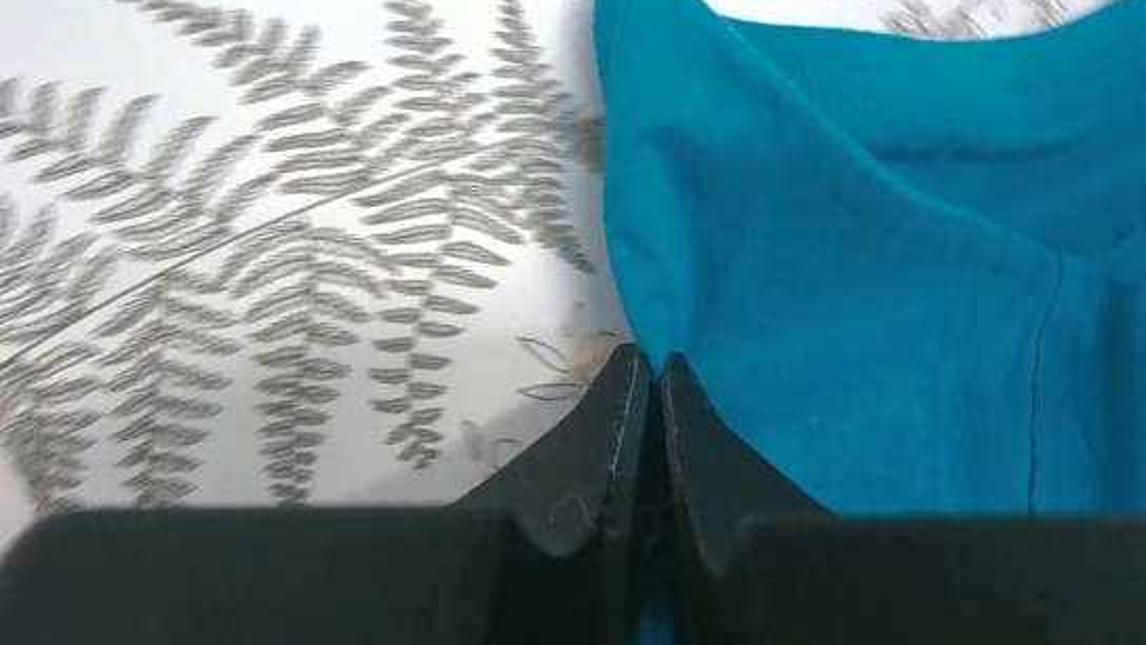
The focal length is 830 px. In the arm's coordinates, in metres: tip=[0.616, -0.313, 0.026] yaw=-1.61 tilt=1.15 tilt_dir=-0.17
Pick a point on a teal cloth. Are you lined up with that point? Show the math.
Teal cloth: at (1022, 272)
Going straight down, the gripper lands at: (646, 370)
Offset right in the image ≈ 0.080 m
Offset up in the image ≈ 0.023 m
Image right, in the arm's axes = (cos(yaw), sin(yaw)) = (cos(-1.61), sin(-1.61)) = (-0.039, -0.999)
Image up, in the arm's axes = (-sin(yaw), cos(yaw)) = (0.999, -0.039)
Move = offset right × image right + offset up × image up = 0.080 × (-0.039, -0.999) + 0.023 × (0.999, -0.039) = (0.020, -0.081) m
Goal = tip + move = (0.616, -0.313) + (0.020, -0.081) = (0.636, -0.394) m
Length of the move = √(0.020² + (-0.081)²) = 0.083 m
Lined up (within 0.02 m)? 0.083 ≥ 0.02, so no
